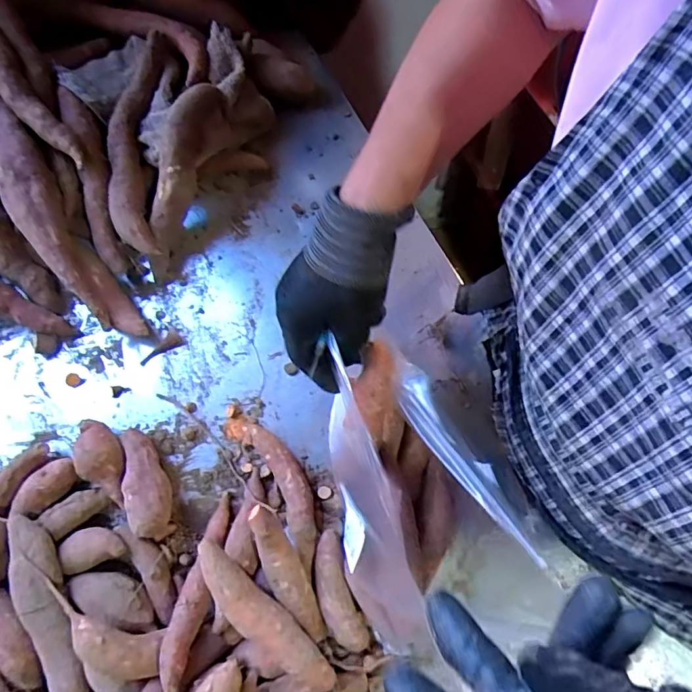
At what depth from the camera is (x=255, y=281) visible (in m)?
0.53

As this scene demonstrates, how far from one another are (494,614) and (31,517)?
40.0 centimetres

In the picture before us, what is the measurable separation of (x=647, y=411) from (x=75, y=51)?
61.8 cm

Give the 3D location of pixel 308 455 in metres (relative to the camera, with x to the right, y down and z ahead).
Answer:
(-0.034, 0.101, 0.474)

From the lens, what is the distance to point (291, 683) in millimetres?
386

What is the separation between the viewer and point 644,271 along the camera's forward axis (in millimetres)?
224

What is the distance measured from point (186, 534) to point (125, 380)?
160 millimetres

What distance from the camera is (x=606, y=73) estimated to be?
224 mm

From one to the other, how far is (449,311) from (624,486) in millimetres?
276

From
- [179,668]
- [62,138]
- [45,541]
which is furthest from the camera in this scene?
[62,138]

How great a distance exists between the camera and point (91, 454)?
0.44 m

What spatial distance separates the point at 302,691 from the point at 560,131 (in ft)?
1.34

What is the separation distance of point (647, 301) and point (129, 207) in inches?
17.45

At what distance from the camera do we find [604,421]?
26.4 centimetres

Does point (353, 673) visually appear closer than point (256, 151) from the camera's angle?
Yes

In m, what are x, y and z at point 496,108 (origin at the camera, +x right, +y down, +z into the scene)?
(0.106, -0.167, 0.361)

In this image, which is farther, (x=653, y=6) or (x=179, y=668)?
(x=179, y=668)

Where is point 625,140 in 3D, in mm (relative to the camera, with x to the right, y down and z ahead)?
(120, -89, 222)

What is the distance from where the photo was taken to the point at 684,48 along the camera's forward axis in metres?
0.20

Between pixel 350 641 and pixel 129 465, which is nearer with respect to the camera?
pixel 350 641

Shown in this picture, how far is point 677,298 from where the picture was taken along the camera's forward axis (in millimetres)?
215

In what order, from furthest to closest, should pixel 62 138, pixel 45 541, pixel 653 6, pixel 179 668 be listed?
1. pixel 62 138
2. pixel 45 541
3. pixel 179 668
4. pixel 653 6

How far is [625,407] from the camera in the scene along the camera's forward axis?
25.0 cm
